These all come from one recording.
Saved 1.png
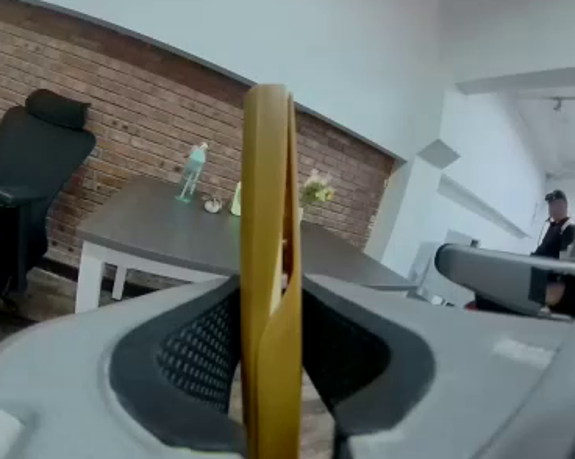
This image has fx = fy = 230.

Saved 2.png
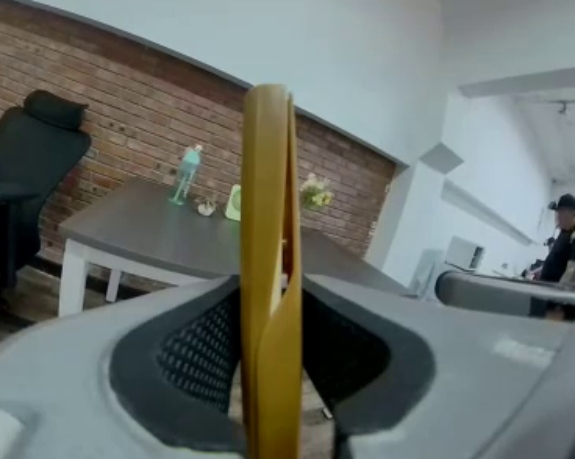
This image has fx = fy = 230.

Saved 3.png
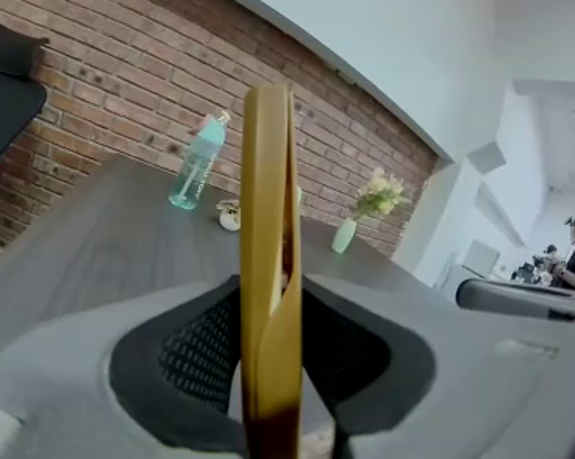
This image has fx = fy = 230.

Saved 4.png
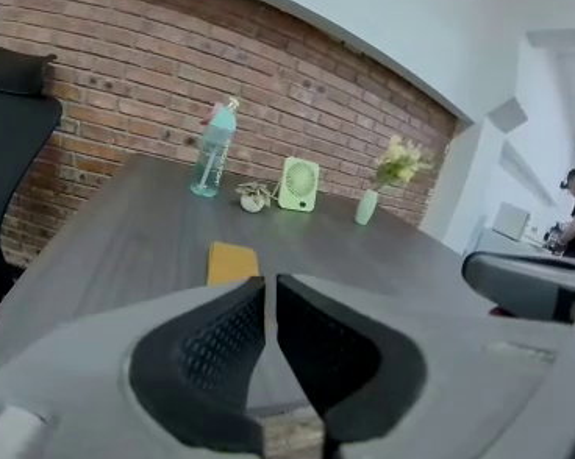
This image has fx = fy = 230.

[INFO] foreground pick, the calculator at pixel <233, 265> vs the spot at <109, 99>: calculator at pixel <233, 265>
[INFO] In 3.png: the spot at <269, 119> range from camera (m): 0.086
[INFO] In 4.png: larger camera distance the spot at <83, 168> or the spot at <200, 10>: spot at <83, 168>
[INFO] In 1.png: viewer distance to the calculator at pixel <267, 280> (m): 0.087
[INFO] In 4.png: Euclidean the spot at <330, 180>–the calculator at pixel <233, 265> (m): 0.835
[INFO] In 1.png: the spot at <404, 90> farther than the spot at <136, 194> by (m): 0.672
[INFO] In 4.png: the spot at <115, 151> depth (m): 0.692
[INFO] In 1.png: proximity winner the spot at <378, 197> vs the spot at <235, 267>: spot at <235, 267>
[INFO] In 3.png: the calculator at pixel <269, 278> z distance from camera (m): 0.086
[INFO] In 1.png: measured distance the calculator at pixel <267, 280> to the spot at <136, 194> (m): 0.910
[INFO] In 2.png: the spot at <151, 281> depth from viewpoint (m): 1.290
